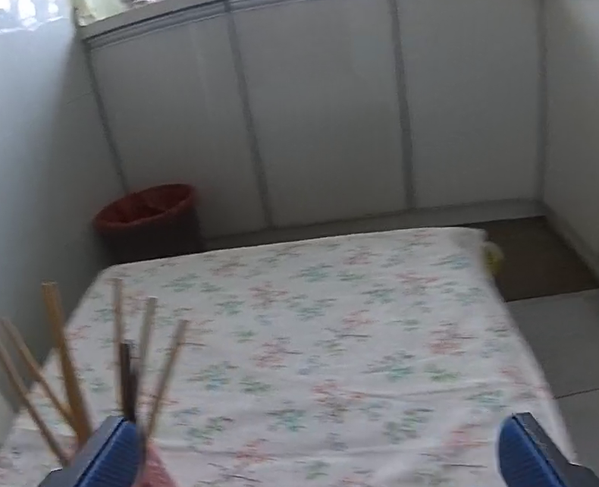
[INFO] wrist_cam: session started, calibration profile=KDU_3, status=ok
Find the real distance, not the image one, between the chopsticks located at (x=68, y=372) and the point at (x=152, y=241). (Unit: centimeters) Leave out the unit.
73.9
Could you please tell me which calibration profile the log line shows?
KDU_3
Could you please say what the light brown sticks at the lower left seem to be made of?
They seem to be made of wood or bamboo.
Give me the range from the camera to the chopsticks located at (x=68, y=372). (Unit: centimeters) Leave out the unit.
31.1
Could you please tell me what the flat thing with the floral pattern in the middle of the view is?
A table covered with a cloth
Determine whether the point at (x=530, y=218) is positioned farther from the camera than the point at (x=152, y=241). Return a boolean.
True
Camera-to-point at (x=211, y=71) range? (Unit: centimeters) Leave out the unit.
111.9
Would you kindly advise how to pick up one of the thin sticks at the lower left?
Grip one stick gently near its upper end and lift it straight up, taking care not to tip the holder.
